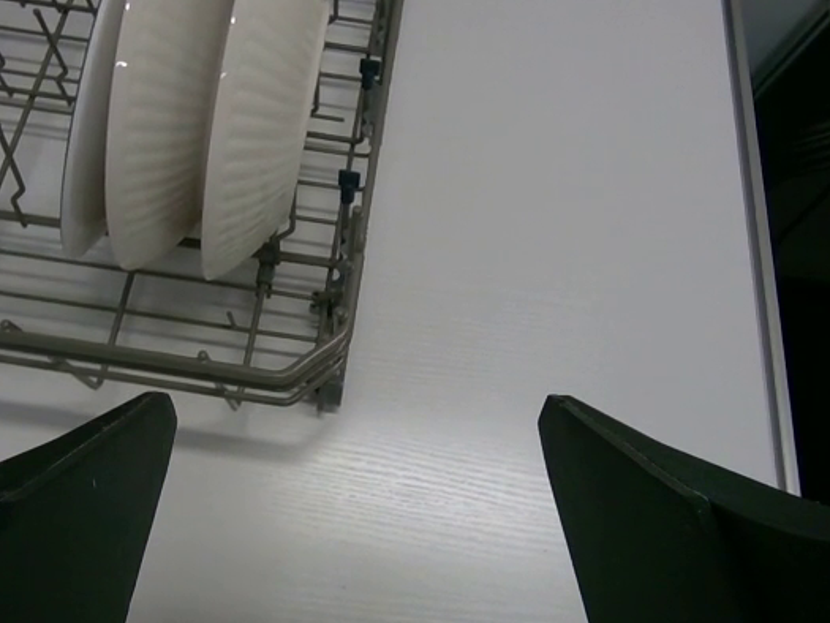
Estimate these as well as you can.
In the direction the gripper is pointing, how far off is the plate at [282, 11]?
19.1 cm

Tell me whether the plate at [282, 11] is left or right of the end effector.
Left

